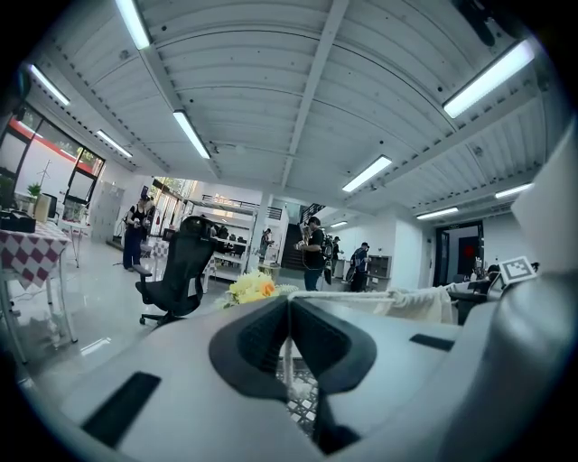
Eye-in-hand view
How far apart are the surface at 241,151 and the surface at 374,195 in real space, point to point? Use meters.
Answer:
Approximately 3.418m.
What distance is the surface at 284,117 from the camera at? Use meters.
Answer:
Approximately 1.668m.
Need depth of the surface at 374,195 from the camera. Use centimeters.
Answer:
Approximately 328.0cm.
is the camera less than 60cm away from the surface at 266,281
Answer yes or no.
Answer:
Yes.
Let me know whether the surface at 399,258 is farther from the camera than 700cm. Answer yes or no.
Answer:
No.
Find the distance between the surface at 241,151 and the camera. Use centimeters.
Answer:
Approximately 219.1cm.
